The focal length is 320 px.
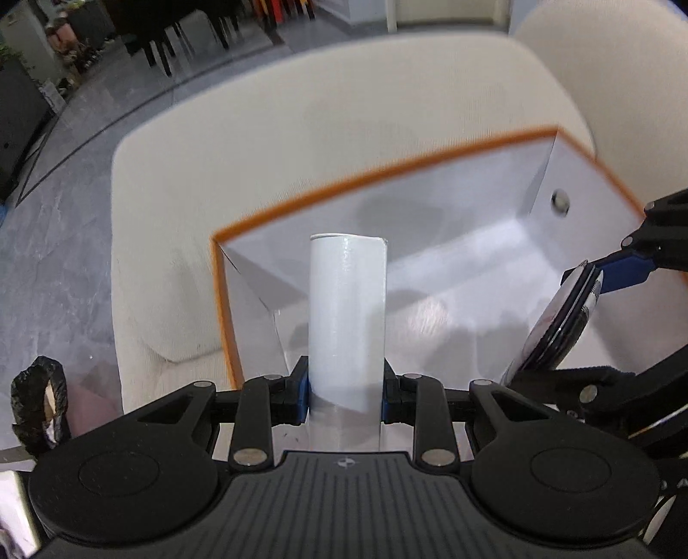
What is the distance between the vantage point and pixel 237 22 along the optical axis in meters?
1.633

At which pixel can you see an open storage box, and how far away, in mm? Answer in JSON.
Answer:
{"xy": [370, 176], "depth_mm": 202}

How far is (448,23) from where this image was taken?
1342 millimetres

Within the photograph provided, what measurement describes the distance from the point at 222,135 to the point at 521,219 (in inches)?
12.08

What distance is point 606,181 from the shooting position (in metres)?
0.176

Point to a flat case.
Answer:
(554, 320)

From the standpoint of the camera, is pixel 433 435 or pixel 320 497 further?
pixel 433 435

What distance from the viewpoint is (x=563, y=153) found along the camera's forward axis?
0.208 meters

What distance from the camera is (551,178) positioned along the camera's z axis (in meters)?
0.237

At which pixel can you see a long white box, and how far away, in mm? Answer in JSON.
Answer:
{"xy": [347, 318], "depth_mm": 113}

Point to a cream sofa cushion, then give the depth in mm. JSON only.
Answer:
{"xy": [266, 116], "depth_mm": 276}

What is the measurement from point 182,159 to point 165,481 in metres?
0.306

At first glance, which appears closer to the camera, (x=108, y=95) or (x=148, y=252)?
(x=148, y=252)

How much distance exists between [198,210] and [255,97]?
0.137m

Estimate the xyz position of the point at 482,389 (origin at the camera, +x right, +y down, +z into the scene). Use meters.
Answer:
(0.041, 0.031, 0.090)

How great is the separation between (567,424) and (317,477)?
0.202ft

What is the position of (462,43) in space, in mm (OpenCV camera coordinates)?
(146, -317, 308)

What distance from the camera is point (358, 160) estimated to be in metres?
0.266

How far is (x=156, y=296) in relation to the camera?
0.858 ft

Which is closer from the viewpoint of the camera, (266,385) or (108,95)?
(266,385)

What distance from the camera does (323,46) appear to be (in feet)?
4.124
